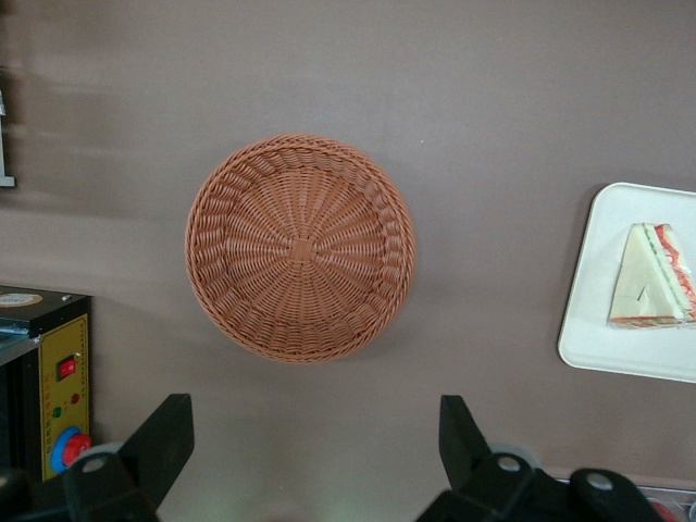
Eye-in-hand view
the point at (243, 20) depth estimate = 53 cm.
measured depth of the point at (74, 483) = 10 cm.
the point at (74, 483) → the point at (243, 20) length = 57 cm.
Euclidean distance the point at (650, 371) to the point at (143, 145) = 79 cm.
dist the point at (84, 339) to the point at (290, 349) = 30 cm.
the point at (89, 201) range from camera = 58 cm.
